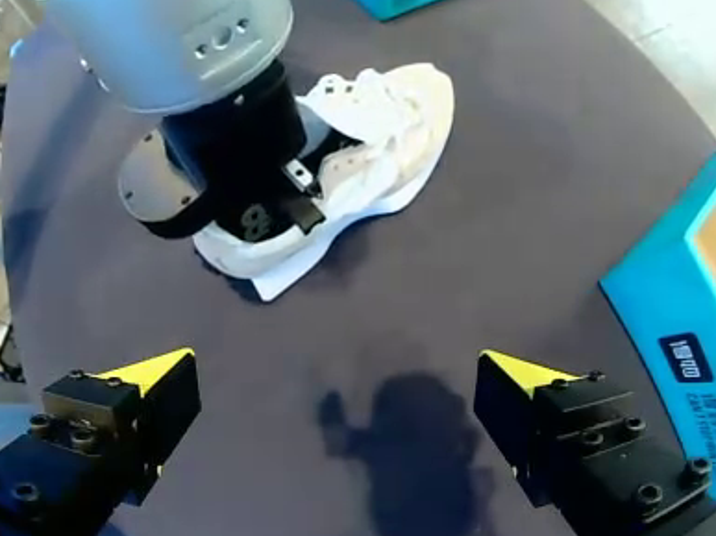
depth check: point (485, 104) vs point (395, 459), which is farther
point (485, 104)
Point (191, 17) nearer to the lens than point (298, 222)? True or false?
True.
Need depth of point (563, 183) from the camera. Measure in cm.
36.6
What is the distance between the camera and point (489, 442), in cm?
31.7
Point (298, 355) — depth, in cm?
34.9
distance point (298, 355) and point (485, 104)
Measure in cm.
33.3
